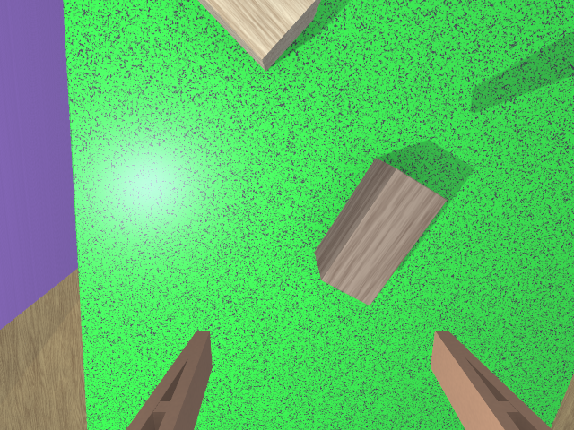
The camera is separated from point (53,411) by 145.5 cm.
Looking at point (205,123) and point (517,379), the camera sits closer to point (205,123).
From the lens, the block at (375,231) is about 27.3 cm away.
Measured in 3D, the distance from the block at (375,231) to point (517,379) is 28.0 cm.
The distance from the camera to point (217,48) is 28.8 cm.
The estimated depth of point (228,328) from the camera is 36.4 cm.
Seen from the camera, point (134,365) lies at a depth of 37.5 cm.
